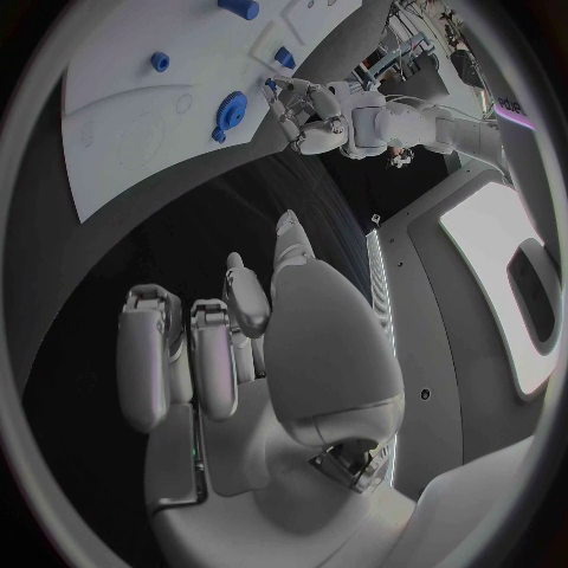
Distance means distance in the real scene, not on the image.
distance between pixel (388, 210) and pixel (367, 259): 0.84 metres
pixel (388, 210) distance from lens: 2.13 metres
distance camera to pixel (372, 194): 2.07 metres
depth of pixel (404, 239): 1.73 metres
range pixel (404, 239) to pixel (393, 236): 0.23 metres
pixel (382, 255) distance to camera: 1.94 metres
